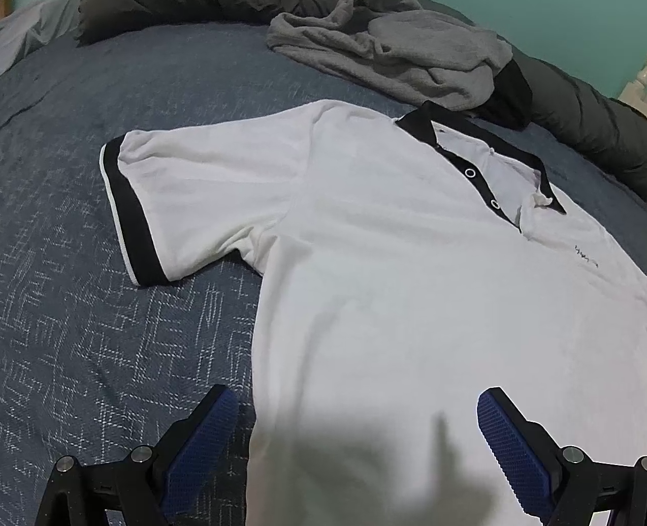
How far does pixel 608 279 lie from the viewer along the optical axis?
0.261m

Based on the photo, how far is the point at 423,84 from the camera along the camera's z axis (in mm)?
416

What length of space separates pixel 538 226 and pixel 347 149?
0.216 m

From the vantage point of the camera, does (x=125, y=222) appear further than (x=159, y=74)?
No

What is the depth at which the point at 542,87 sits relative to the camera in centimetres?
55.4

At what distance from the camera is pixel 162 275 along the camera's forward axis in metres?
0.155

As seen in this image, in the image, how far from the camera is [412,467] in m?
0.123

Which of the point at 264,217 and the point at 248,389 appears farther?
the point at 264,217

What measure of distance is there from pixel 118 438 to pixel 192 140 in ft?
0.698

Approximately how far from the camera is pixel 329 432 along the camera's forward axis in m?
0.129

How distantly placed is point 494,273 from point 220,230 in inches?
7.72

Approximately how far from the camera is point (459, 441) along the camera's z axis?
134mm

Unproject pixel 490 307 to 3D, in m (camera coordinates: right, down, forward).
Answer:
(0.115, 0.029, 0.193)

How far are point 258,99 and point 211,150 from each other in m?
0.123

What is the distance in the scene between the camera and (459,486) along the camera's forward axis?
0.390ft

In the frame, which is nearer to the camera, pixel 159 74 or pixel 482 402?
pixel 482 402

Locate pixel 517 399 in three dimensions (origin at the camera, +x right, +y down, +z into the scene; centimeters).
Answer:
(12.0, 8.3, 15.5)

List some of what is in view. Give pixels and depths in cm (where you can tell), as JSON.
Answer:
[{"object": "crumpled grey garment", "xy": [396, 47], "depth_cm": 40.2}, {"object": "white polo shirt", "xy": [406, 281], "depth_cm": 18.9}, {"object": "blue bedspread", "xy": [51, 255]}, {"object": "black collar", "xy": [514, 149], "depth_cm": 38.9}]
